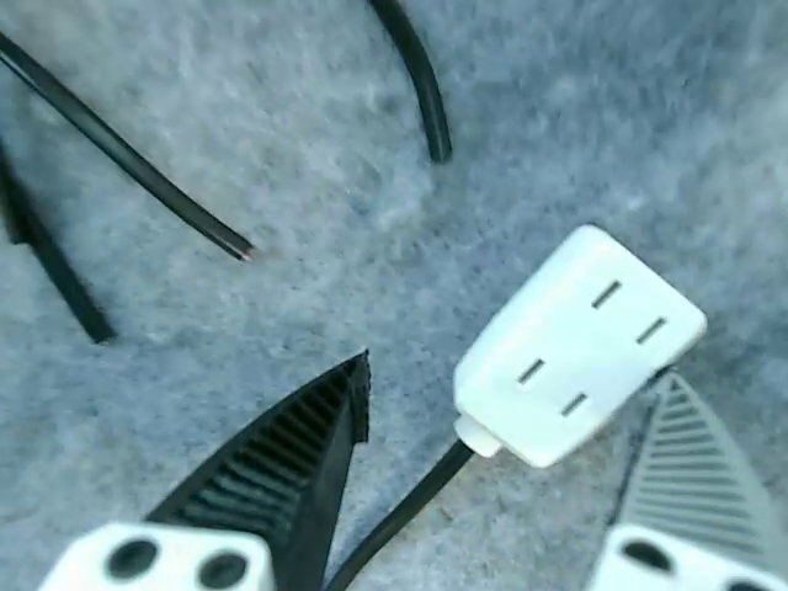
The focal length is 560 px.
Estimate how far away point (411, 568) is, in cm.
18.6
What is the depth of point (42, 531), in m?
0.211
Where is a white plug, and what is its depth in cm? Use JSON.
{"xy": [532, 390], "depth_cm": 14.4}
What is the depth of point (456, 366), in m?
0.166
